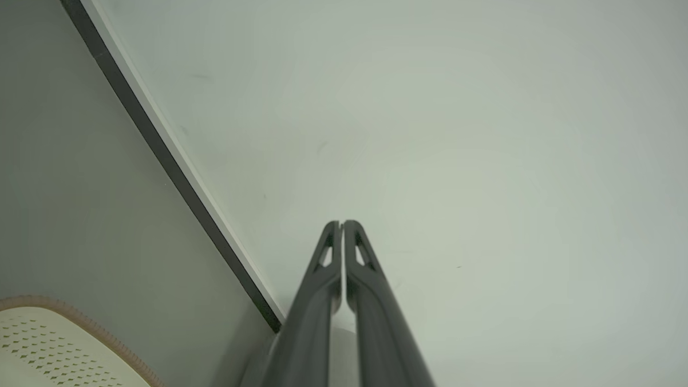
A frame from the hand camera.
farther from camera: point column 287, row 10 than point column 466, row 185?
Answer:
No.
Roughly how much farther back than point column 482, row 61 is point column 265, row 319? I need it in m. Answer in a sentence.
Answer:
Behind point column 482, row 61, at a greater camera distance, sits point column 265, row 319, by 0.342 metres.
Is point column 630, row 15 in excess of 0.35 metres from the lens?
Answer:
Yes.
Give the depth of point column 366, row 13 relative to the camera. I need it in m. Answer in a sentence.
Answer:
Along the camera's viewing axis, point column 366, row 13 is 0.477 metres out.
